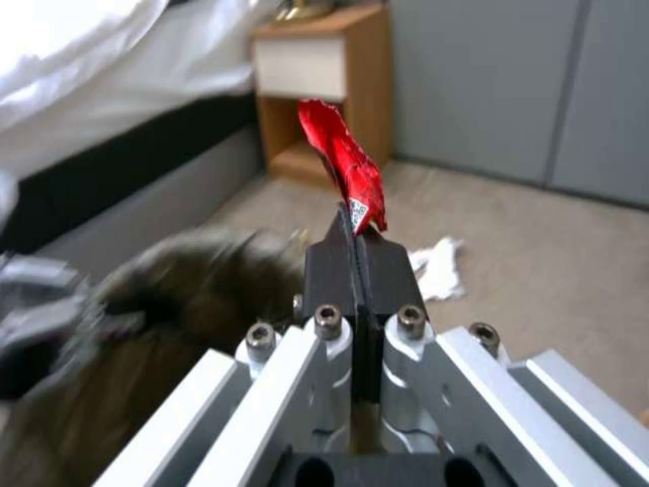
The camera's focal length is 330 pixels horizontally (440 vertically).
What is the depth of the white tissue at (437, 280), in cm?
86.8
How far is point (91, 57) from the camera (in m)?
0.740
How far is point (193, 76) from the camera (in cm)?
99.3
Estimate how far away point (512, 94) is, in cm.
99.0
